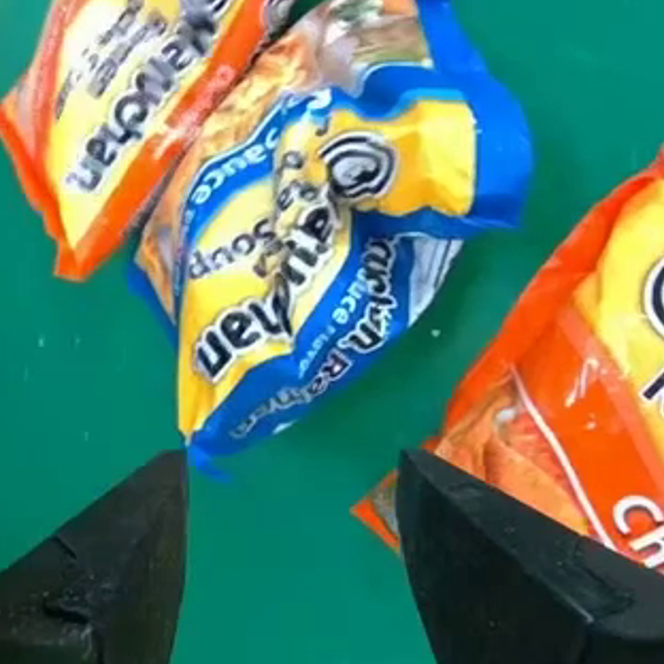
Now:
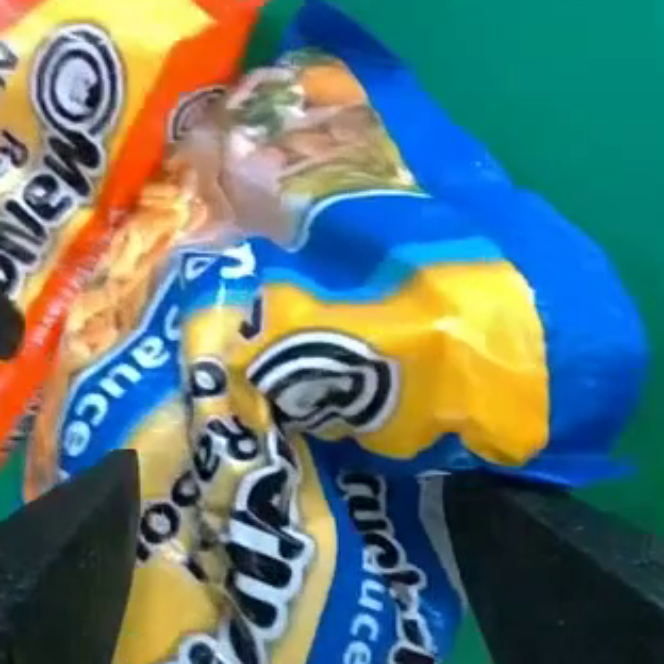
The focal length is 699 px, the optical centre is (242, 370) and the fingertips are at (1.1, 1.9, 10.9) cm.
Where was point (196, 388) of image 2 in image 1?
[286, 164]
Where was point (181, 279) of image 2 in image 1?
[283, 109]
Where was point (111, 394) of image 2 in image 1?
[227, 173]
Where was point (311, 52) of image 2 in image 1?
out of view
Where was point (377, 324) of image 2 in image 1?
[390, 128]
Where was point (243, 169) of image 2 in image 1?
[333, 47]
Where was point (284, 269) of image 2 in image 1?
[345, 102]
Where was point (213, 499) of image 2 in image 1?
[285, 220]
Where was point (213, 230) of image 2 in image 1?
[308, 85]
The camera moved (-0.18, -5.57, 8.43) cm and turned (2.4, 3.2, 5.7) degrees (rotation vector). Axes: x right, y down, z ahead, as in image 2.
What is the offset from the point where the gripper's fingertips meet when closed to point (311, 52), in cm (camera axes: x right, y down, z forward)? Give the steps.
Same point in image 1: out of view, so can't triangulate
Depth ≈ 13.6 cm
Right of the camera = (x − centre x) × depth ÷ focal length = (311 − 242) × 13.6 ÷ 699 = 1.3 cm
Down from the camera = (y − centre y) × depth ÷ focal length = (52 − 370) × 13.6 ÷ 699 = -6.2 cm
Offset = (right, down, depth) − fingertips = (1.3, -6.2, 13.6) − (1.1, 1.9, 10.9) = (0.2, -8.1, 2.7) cm
Between the fingers? no
